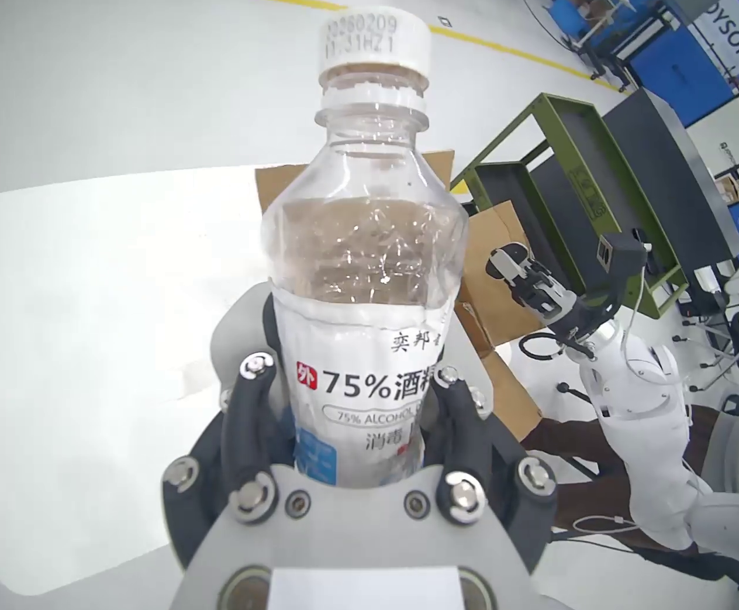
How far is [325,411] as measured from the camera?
0.086m

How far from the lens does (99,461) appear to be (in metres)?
0.350

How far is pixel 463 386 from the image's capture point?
9.1 centimetres

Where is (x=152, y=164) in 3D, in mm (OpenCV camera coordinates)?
(-856, -554, 1033)

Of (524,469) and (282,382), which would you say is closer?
(524,469)

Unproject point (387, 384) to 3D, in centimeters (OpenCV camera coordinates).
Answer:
(0.5, 2.3, 8.1)

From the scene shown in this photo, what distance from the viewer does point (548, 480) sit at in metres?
0.068

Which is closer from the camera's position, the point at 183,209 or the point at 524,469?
the point at 524,469

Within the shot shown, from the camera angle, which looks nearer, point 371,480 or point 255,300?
point 371,480

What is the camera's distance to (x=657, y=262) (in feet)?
3.051

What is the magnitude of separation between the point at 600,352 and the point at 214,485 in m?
0.453

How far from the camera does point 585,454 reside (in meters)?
0.967

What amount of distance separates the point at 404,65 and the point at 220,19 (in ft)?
6.923

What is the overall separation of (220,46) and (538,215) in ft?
5.799

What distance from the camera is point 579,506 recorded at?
0.832 meters

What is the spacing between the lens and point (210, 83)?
123.3cm

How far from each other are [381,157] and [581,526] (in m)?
1.254

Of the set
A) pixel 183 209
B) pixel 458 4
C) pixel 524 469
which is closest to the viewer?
pixel 524 469

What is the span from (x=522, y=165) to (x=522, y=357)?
3.324ft

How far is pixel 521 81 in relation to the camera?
2510 mm

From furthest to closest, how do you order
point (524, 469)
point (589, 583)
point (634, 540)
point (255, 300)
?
point (589, 583) → point (634, 540) → point (255, 300) → point (524, 469)

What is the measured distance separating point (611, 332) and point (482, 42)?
10.722 ft

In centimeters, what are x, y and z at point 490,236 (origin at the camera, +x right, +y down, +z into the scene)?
(21.1, -11.9, 48.9)
